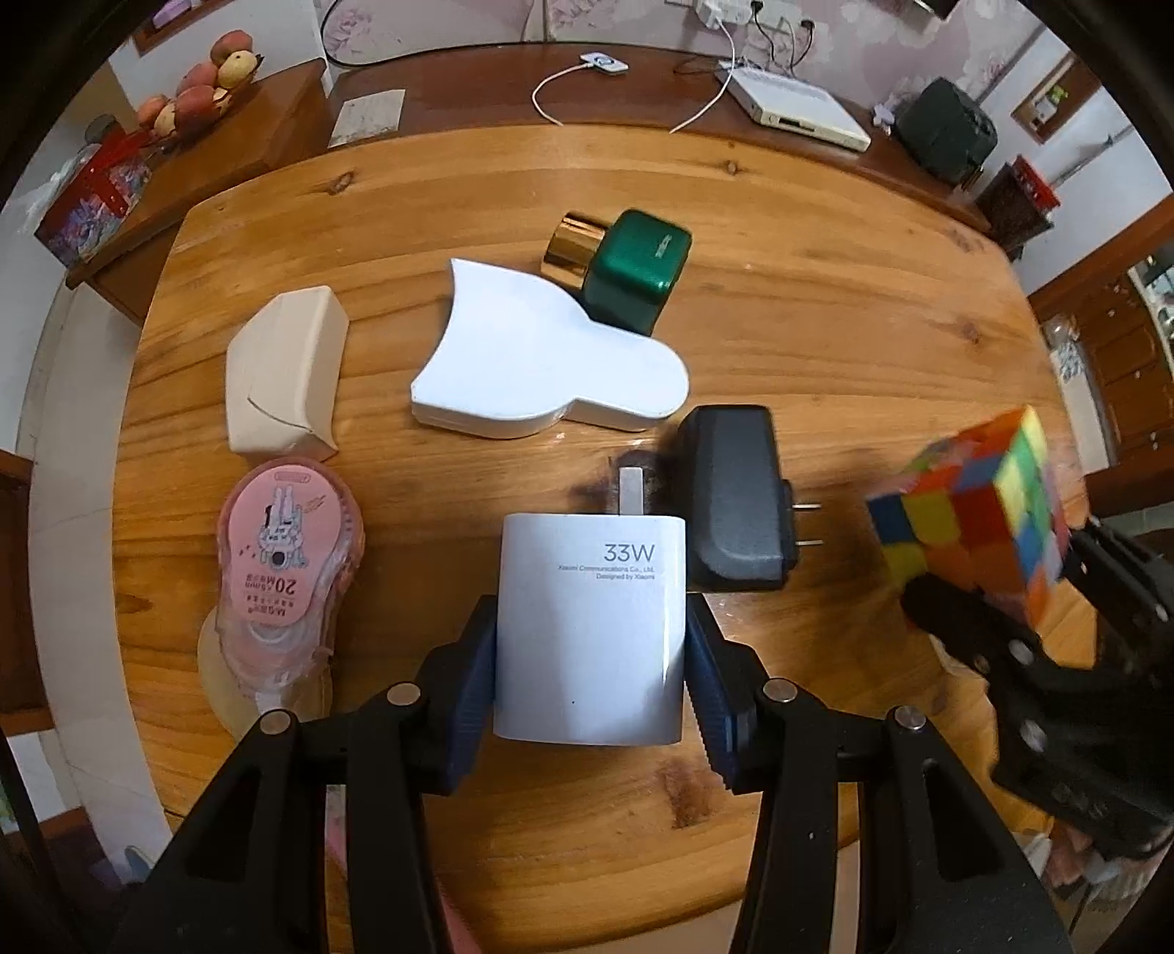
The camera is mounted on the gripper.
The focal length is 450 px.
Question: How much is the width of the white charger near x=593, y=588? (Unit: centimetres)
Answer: Close to 4.2 cm.

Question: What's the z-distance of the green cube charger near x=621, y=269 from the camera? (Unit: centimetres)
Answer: Around 12.2 cm.

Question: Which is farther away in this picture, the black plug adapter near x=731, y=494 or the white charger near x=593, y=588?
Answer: The black plug adapter lies farther out.

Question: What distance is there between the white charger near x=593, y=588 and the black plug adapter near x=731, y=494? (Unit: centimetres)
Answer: roughly 5.3 cm

